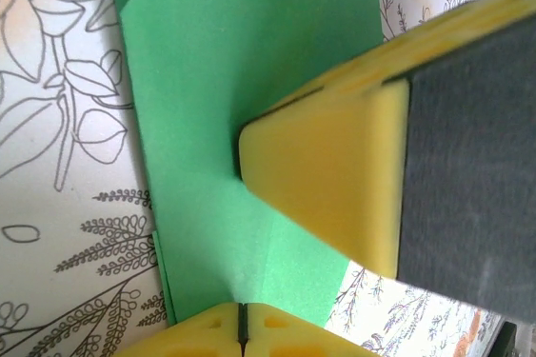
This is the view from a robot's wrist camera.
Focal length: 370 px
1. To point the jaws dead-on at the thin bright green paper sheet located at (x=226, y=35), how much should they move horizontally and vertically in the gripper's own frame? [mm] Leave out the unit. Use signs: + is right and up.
(-4, 66)
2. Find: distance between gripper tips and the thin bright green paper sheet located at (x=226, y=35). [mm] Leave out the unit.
68
